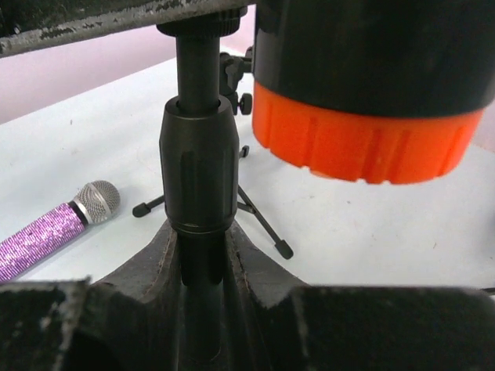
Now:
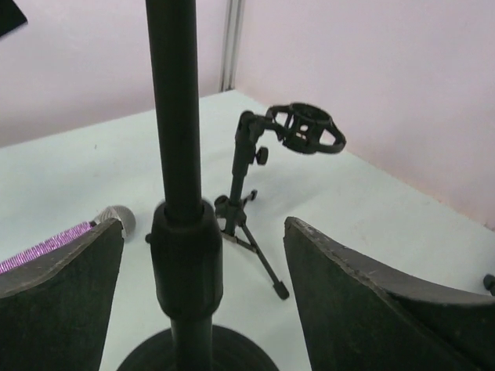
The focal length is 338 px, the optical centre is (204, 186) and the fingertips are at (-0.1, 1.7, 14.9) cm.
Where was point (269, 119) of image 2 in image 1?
[249, 60]
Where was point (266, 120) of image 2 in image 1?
[245, 61]
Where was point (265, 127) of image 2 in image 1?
[244, 69]
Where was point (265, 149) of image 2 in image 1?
[248, 96]
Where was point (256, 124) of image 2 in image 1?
[233, 67]
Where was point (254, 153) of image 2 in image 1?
[237, 101]
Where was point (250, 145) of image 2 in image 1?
[230, 92]
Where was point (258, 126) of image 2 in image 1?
[235, 68]
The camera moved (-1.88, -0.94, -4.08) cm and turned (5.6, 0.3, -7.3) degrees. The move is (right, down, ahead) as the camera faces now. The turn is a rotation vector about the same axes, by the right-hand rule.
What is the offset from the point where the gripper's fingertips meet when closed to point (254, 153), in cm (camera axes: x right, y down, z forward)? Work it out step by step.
Match in image 1: (237, 101)
Lens distortion: small
Corrected for the turn = (237, 101) rotated by (-5.6, -0.3, 7.3) degrees = (243, 140)
Disparity in y = 140 - 153 = -13 px
Pixels from centre = 140 - 186 = -46 px
Depth = (focal length * move down - pixels from centre * move ahead) / disparity = (338 * (-0.94) - (-46) * (-4.08)) / (-13) = (-317.72 - 187.68) / (-13) = -505.4 / (-13) = 38.9 cm
Right of the camera = (x - centre x) * depth / focal length = (254 - 204) * 38.9 / 338 = 5.8 cm
Down from the camera = (y - centre y) * depth / focal length = (153 - 186) * 38.9 / 338 = -3.8 cm
From the fingertips = (right, down, depth) - fingertips = (5.8, -3.8, 38.9) - (-0.1, 1.7, 14.9) = (5.9, -5.5, 24.0) cm
Between the fingers? no
